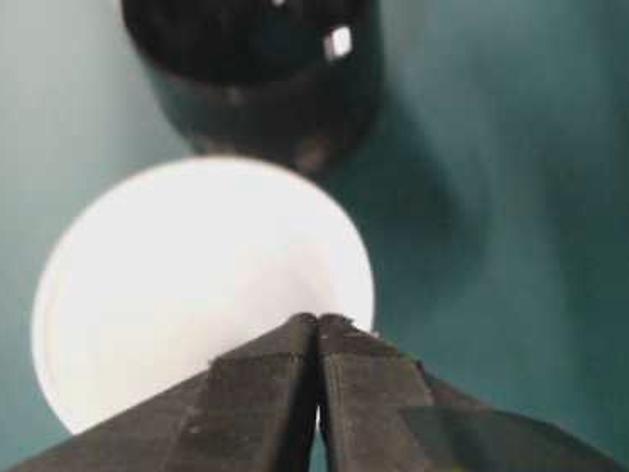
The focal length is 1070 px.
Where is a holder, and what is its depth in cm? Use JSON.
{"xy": [251, 29], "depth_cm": 32.7}
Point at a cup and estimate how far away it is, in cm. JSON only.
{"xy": [193, 308], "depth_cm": 29.0}
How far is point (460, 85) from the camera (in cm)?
35.0
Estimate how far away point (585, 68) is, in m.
0.35
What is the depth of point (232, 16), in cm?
32.3
